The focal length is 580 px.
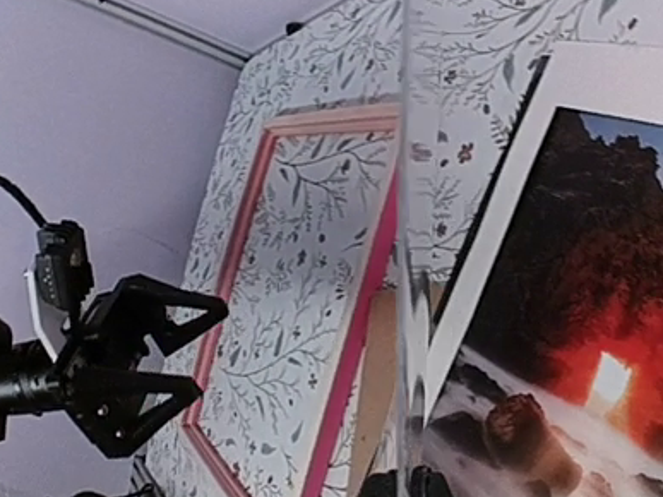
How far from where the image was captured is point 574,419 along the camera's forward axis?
28.8 cm

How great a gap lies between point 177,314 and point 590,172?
0.470 meters

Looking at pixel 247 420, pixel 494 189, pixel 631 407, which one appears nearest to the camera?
pixel 631 407

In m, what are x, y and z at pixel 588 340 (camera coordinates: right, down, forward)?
(0.138, 0.052, 0.294)

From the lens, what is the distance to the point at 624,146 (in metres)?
0.302

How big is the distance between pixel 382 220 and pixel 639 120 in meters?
0.244

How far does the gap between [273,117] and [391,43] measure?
0.840 ft

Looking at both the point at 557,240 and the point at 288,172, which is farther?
the point at 288,172

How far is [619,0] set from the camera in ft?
1.069

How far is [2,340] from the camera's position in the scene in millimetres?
378

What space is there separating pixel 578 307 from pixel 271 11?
68.6 cm

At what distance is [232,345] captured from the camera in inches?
27.67

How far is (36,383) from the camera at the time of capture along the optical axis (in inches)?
15.27

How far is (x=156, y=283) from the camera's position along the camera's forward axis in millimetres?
417

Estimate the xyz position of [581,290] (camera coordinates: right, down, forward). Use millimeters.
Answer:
(139, 25, 306)

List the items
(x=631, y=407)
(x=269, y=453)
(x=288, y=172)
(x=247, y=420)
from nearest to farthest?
(x=631, y=407) < (x=269, y=453) < (x=247, y=420) < (x=288, y=172)

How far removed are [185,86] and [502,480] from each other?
2.837ft

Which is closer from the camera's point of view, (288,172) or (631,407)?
(631,407)

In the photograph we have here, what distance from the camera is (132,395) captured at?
1.111 feet

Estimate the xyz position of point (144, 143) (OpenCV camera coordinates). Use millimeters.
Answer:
(-320, -173, 952)

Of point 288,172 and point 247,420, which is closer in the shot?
point 247,420

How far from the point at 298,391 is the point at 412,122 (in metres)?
0.269

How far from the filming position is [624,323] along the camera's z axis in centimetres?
27.7
